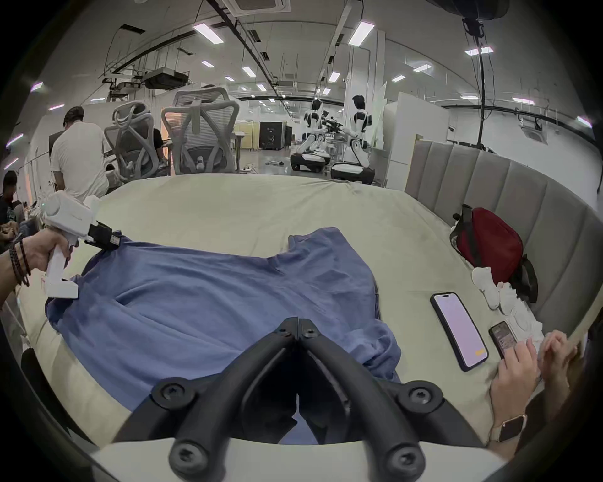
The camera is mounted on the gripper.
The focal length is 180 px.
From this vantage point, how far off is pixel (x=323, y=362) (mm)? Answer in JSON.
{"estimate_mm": 65}
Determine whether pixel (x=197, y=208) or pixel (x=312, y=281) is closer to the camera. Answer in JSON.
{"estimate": "pixel (x=312, y=281)"}
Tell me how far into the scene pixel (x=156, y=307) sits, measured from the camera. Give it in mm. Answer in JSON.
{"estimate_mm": 194}
